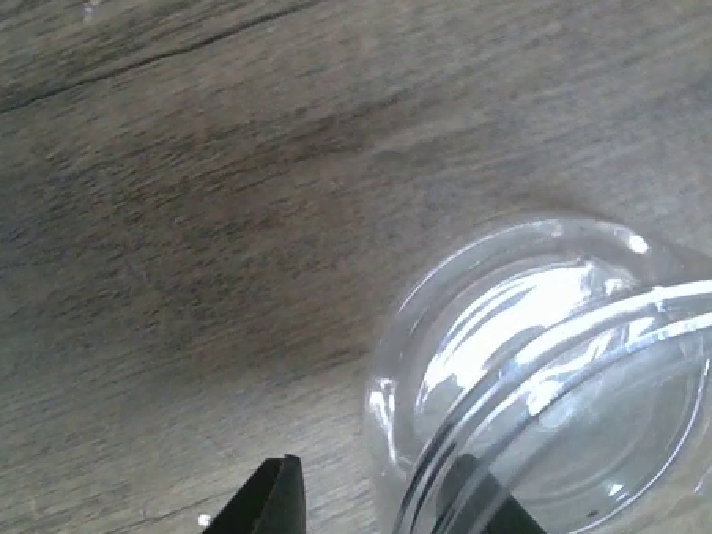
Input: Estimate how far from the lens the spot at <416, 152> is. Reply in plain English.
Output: Roughly 11.7 cm.
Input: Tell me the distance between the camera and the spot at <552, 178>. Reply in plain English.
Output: 12.2 cm from the camera.
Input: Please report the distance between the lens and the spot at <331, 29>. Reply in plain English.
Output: The camera is 11.0 cm from the spot at <331, 29>.
